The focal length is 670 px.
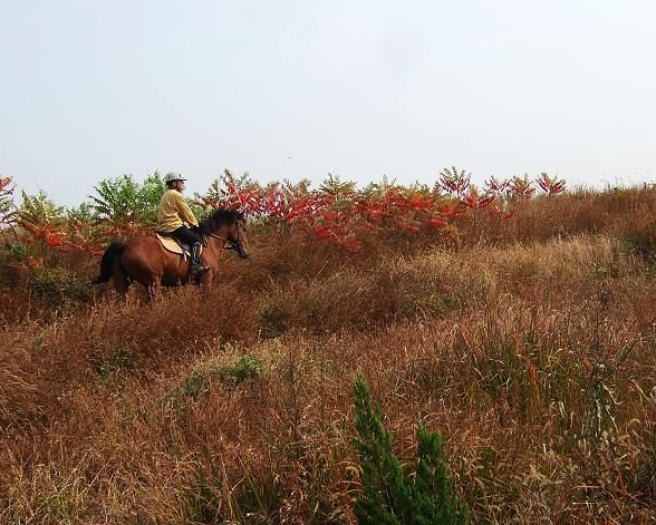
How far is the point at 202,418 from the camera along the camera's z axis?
429cm

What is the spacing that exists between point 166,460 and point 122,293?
19.2 feet

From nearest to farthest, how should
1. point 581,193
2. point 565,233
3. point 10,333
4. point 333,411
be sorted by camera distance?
point 333,411, point 10,333, point 565,233, point 581,193

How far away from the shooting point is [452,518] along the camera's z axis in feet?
7.51

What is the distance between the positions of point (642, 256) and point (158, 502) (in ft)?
29.6

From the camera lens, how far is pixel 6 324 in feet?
26.2

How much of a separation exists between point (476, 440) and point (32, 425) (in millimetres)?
3805

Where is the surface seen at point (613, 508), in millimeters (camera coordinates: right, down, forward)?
(1194, 1032, 2694)

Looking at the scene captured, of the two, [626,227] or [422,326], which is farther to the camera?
[626,227]

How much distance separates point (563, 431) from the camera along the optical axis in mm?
3320

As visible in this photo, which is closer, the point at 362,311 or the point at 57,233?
the point at 362,311

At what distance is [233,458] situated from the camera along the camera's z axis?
3.47 m

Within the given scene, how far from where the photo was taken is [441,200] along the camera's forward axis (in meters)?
13.2

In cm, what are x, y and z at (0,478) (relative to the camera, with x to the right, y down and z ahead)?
(-211, 141, 444)

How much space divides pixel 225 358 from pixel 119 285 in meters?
3.77

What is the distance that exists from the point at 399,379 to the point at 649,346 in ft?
5.45

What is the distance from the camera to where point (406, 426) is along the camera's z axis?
3459mm

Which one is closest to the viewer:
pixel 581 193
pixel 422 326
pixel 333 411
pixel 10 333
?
pixel 333 411

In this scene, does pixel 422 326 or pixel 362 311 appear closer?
pixel 422 326

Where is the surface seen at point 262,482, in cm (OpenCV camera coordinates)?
(-32, 107, 326)

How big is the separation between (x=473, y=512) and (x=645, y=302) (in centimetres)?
420

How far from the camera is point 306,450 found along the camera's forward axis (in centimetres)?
324

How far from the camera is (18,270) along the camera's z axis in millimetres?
10041
